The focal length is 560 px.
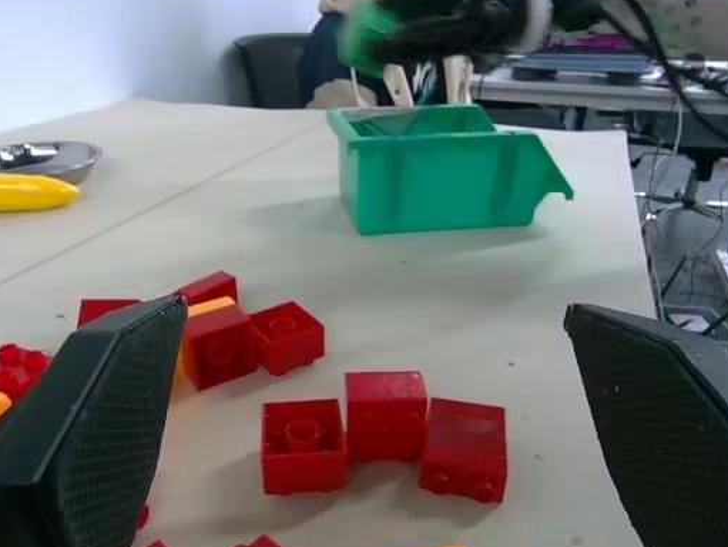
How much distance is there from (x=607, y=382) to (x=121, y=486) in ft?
0.241

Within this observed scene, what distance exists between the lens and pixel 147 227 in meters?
0.457

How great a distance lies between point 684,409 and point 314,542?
157mm

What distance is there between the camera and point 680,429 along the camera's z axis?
0.234ft

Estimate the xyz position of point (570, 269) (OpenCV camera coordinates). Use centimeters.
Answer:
(14.6, -0.2, 40.5)

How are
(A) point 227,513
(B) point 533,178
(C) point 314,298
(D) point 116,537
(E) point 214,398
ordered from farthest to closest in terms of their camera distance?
(B) point 533,178 → (C) point 314,298 → (E) point 214,398 → (A) point 227,513 → (D) point 116,537

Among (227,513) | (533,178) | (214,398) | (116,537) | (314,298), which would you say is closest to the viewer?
(116,537)

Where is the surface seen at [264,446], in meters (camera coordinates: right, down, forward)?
(-0.038, 0.066, 0.211)

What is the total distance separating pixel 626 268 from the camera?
1.339ft

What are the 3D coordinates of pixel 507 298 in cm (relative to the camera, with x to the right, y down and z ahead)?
(9.1, 1.6, 36.2)

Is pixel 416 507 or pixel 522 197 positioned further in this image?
pixel 522 197

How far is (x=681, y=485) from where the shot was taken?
71mm

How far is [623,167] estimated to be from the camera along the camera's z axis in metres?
0.651

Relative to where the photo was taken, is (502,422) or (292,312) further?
(292,312)

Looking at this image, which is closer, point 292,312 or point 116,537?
point 116,537

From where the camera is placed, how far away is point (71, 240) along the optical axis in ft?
1.404

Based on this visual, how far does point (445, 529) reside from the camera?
0.661 ft

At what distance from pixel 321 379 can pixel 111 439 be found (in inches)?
8.52

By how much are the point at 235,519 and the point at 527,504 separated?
0.359 ft

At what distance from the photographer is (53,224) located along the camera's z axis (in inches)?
18.03

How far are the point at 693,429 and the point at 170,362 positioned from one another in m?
0.076

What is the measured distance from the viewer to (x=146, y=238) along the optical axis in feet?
1.428
